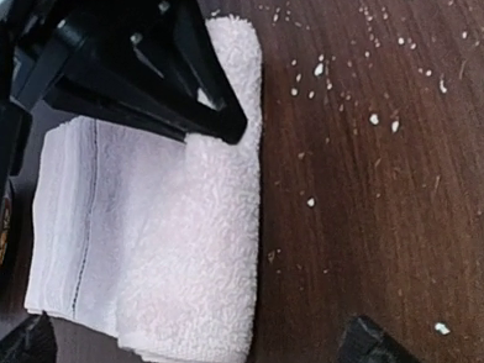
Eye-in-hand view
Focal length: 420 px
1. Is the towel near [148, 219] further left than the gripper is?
yes
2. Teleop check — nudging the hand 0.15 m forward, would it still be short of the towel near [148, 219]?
no
